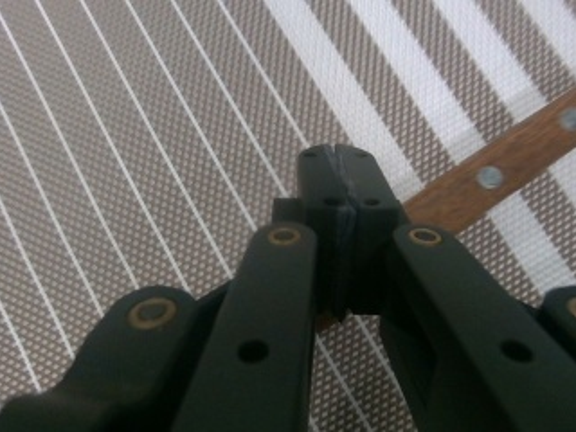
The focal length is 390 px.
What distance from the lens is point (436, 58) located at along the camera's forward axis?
118mm

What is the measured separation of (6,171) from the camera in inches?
5.01

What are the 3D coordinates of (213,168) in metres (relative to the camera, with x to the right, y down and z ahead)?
(-0.023, -0.015, 0.121)

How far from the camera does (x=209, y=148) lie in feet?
0.400

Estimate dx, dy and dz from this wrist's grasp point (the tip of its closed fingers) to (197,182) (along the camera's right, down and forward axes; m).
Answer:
(-0.038, -0.006, 0.014)

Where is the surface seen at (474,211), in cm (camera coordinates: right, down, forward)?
(4.6, -0.1, 9.5)

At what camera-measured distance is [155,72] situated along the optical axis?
0.126 metres

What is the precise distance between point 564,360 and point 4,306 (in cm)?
14.3

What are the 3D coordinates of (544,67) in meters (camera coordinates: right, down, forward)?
(0.078, -0.045, 0.115)

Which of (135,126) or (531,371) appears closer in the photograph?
(531,371)

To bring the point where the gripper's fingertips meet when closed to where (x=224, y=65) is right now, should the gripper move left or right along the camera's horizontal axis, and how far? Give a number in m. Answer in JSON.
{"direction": "left", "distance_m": 0.030}

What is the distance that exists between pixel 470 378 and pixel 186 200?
9.3 centimetres

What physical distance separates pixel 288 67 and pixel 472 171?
0.208 ft

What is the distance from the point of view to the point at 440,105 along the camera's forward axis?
0.117 metres

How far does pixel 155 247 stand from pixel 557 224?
4.69 inches

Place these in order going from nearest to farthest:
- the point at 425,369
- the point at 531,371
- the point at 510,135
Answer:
the point at 531,371 < the point at 425,369 < the point at 510,135

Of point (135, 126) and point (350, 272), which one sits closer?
point (350, 272)

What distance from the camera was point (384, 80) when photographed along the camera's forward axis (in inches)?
4.68

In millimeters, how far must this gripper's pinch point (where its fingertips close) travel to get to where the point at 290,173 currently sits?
17

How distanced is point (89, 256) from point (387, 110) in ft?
0.334

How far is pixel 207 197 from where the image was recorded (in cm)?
12.0

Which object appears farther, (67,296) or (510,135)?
(67,296)

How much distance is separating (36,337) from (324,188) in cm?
9.9

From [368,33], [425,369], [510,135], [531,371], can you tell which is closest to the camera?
[531,371]

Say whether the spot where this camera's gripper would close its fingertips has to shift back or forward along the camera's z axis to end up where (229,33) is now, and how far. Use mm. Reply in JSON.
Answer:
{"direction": "forward", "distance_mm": 18}

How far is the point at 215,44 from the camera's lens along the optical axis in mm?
125

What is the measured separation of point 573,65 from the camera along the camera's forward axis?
0.114 meters
